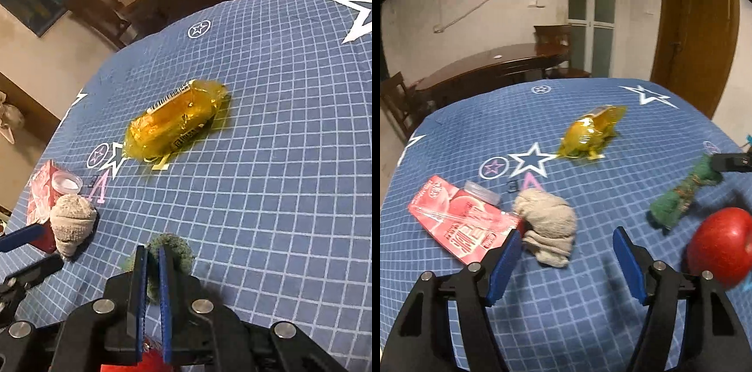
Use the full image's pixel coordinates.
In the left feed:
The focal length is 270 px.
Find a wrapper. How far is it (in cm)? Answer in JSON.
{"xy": [175, 122], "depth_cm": 22.6}
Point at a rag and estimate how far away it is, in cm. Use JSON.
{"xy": [72, 221], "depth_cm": 25.8}
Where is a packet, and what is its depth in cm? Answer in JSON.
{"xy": [42, 195], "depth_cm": 32.9}
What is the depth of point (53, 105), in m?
1.48
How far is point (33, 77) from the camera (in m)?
1.38
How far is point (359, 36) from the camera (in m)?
0.17
